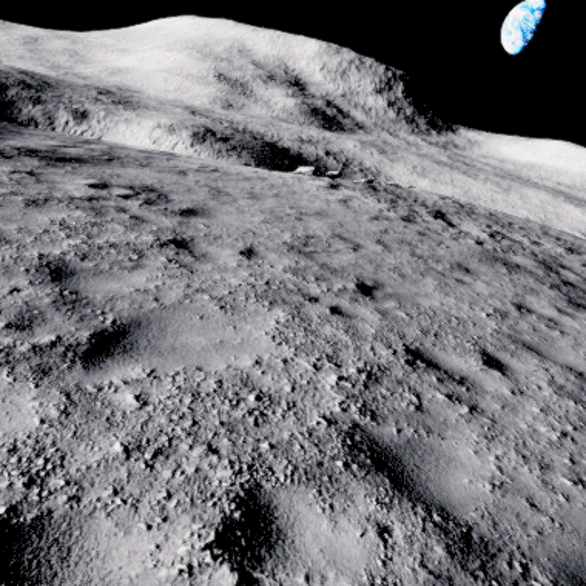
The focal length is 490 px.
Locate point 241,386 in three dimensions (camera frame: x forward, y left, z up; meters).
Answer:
(3.98, 0.40, -0.77)

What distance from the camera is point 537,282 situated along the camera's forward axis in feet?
35.4

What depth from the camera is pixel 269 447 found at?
3.23 meters

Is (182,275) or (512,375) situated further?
(182,275)

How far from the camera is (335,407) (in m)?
3.88

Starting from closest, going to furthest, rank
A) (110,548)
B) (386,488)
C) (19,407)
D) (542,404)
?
(110,548), (386,488), (19,407), (542,404)

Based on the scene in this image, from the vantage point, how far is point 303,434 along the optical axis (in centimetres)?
345

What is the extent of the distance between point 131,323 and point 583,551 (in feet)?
13.5

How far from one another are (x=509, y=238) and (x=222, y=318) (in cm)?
1492

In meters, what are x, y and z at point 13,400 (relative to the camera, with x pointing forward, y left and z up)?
(3.35, 1.77, -0.71)

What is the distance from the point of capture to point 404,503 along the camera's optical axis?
286 centimetres

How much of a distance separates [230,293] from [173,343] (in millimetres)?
1650

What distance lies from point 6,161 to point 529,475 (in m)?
10.9

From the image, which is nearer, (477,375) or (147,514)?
(147,514)

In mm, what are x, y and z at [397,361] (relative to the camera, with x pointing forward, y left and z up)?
(5046, -1106, -737)

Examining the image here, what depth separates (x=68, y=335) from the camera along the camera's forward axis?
4.36 m

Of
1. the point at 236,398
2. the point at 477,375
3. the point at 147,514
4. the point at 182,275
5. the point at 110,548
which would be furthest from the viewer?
the point at 182,275

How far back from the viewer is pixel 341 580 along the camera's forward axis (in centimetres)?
225

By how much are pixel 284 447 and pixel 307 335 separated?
2.11 meters

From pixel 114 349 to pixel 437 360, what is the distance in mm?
3261

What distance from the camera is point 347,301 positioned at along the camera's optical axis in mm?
6731

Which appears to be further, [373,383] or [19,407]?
[373,383]

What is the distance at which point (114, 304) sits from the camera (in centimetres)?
515
